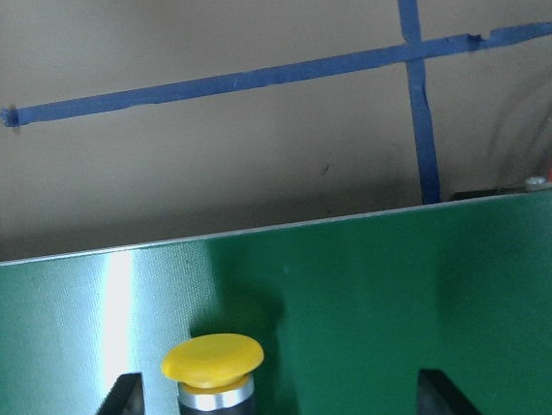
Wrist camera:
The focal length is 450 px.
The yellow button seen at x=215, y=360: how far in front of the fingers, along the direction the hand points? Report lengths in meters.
approx. 0.008 m
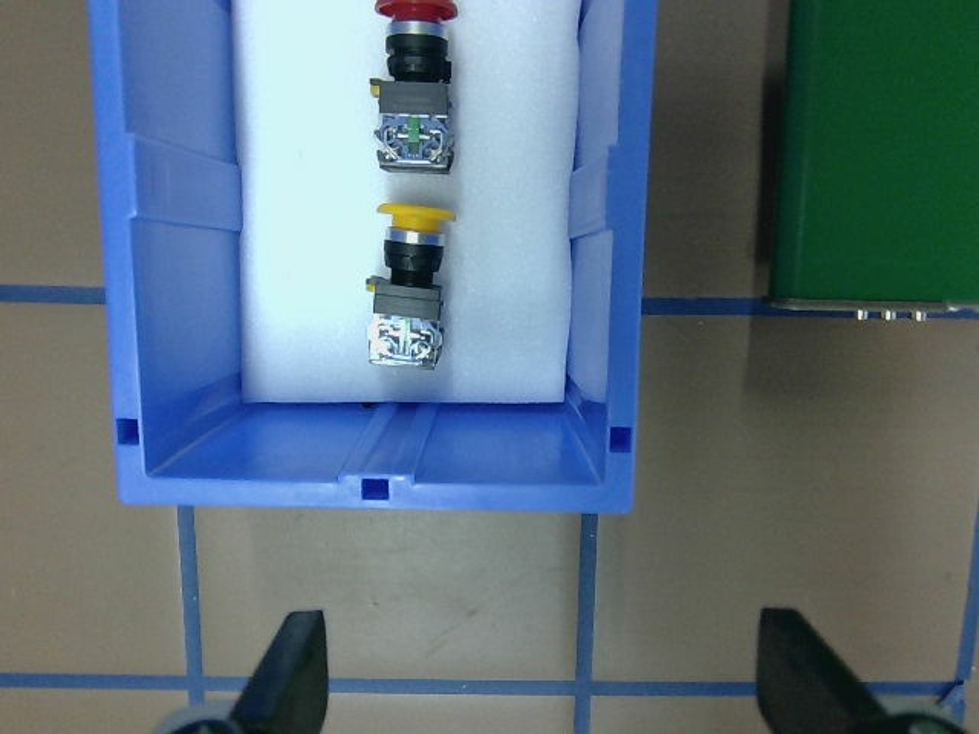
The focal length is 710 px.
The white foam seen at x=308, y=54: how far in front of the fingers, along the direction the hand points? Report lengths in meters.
approx. 0.212 m
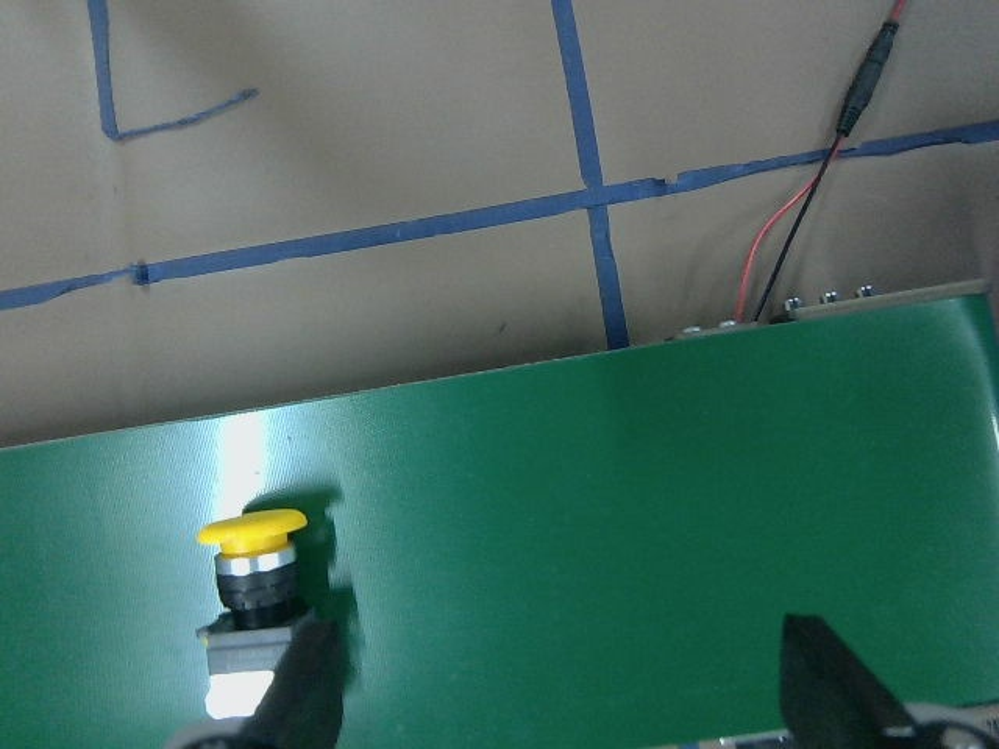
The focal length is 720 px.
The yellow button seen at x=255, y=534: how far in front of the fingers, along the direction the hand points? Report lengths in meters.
approx. 0.113 m
